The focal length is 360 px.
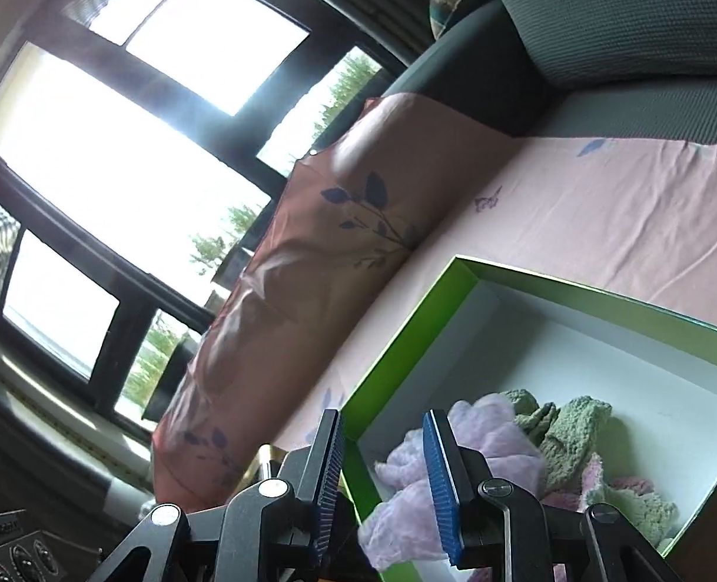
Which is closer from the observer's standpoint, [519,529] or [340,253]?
[519,529]

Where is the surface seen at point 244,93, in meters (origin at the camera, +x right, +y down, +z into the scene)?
(-0.411, -0.706, 1.111)

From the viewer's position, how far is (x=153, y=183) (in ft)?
3.809

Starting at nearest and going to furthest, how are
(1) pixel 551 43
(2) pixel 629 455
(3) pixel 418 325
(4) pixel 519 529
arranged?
1. (4) pixel 519 529
2. (2) pixel 629 455
3. (3) pixel 418 325
4. (1) pixel 551 43

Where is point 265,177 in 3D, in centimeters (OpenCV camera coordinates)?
(-32.5, -39.8, 119.5)

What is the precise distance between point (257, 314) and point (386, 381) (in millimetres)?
390

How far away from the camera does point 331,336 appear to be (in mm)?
616

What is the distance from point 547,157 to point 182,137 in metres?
1.205

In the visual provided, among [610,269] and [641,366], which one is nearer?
[641,366]

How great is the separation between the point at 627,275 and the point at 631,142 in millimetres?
202

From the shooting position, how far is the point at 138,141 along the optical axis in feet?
3.565

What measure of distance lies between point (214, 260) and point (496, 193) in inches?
44.71

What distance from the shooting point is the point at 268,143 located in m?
1.201

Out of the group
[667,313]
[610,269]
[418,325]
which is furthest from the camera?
[418,325]

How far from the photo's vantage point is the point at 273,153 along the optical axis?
3.998 feet

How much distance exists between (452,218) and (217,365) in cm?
50.6

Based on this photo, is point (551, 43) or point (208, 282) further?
point (208, 282)

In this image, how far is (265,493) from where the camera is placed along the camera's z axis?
0.071 meters

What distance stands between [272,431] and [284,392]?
0.083 meters

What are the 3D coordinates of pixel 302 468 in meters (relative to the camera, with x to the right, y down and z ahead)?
(-0.015, 0.046, 0.086)

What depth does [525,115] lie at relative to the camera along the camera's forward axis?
20.98 inches

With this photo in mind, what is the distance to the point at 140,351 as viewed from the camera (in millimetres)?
1308

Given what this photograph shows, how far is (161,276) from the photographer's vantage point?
1249 mm
